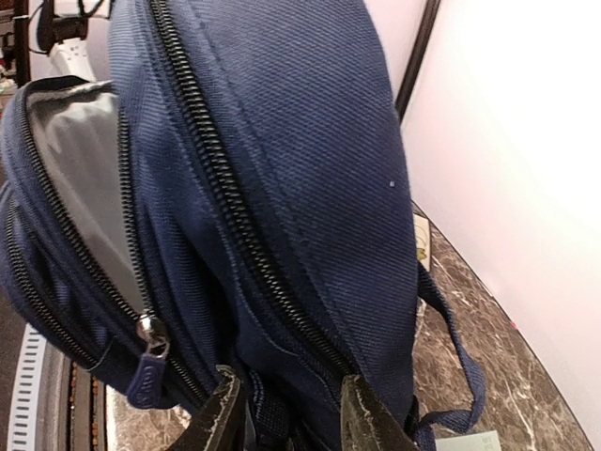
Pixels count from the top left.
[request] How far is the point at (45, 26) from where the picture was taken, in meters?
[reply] 0.379 meters
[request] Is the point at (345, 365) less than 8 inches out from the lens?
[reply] Yes
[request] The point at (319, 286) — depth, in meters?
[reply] 0.086 meters
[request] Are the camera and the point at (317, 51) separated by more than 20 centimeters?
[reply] No
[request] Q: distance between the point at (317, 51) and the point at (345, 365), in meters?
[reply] 0.093 meters
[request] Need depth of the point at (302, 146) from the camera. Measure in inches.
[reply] 3.0 inches
